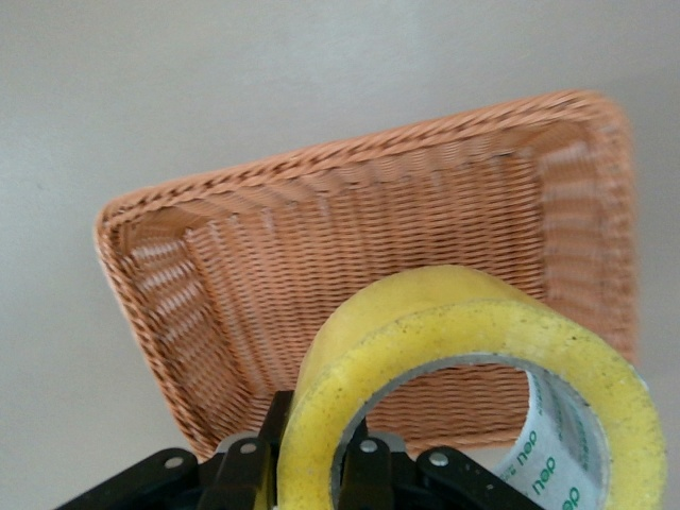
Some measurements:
Tell me how far into the scene the tape at (469,350) sits, measured from the camera.
[A] 19.7 inches
[B] 4.3 inches
[C] 9.2 inches
[D] 42.1 inches
B
Please estimate how far the tape at (469,350) lies from the brown basket at (265,244).
[A] 5.8 inches
[B] 9.7 inches
B
What's the camera depth reading for the brown basket at (265,244)?
[A] 26.0 inches
[B] 13.1 inches
B
Taking the spot at (499,417) as the closer one, how much farther is the spot at (120,461)?
[A] 7.1 inches
[B] 4.8 inches
[C] 3.2 inches
B
From where this photo was taken, how far away is the spot at (326,387)?
[A] 4.5 inches
[B] 8.4 inches
A
Of the spot at (344,269) and the spot at (460,488), which lies nearer to the camera?
[A] the spot at (344,269)
[B] the spot at (460,488)
B
